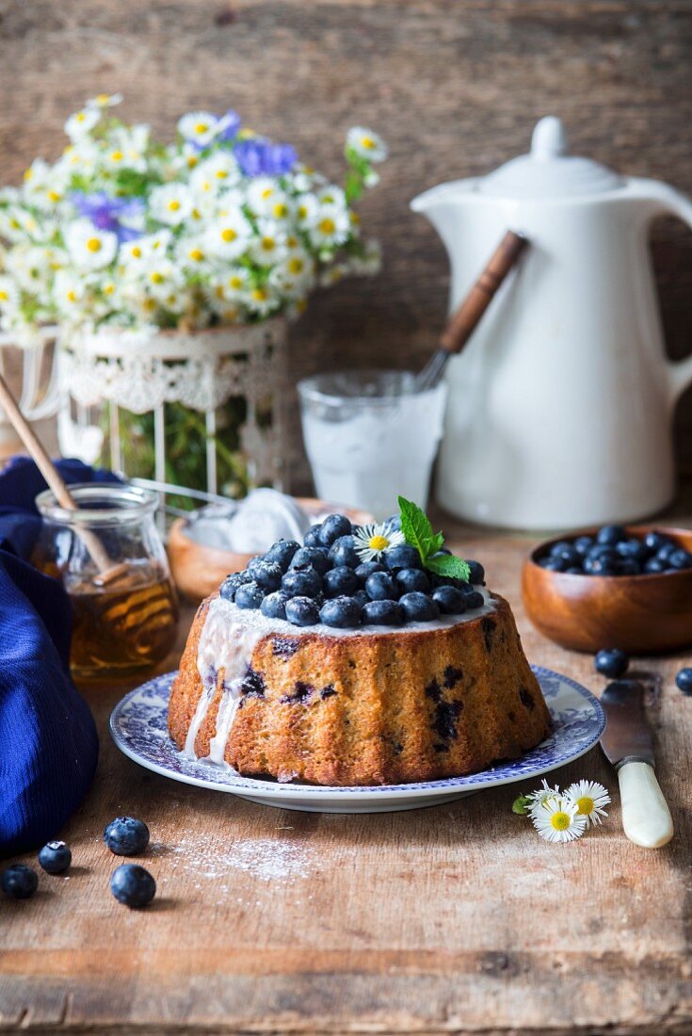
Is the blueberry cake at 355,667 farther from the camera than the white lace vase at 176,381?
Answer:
no
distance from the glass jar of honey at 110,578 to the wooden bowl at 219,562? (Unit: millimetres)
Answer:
~103 millimetres
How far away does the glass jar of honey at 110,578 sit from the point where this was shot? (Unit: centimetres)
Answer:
The camera is 117.6 centimetres from the glass jar of honey at 110,578.
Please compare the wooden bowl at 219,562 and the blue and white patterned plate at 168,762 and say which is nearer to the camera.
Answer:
The nearer one is the blue and white patterned plate.
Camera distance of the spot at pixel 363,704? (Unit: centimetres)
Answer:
Approximately 99.2 centimetres.
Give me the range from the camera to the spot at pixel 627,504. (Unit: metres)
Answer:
The depth is 1.466 metres.
